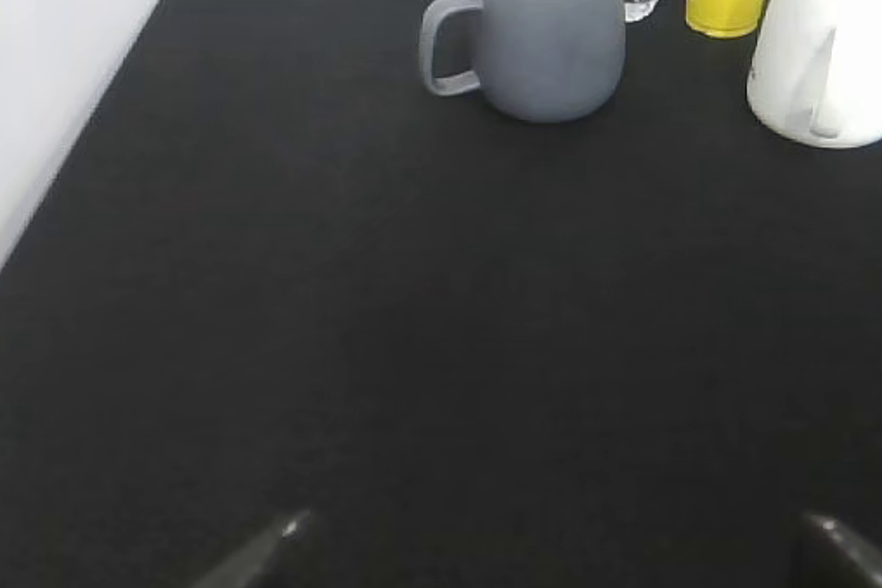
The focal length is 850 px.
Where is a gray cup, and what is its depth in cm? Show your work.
Pixel: (550, 33)
Edge pixels: (420, 40), (624, 40)
Apparent span = 624 - 420 = 204 px
Physical span ≈ 11.5 cm
Depth = focal length * physical span / apparent span = 850 * 11.5 / 204 = 47.9 cm
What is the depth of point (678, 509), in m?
0.32
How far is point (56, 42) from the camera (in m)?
0.50
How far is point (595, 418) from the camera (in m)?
0.35
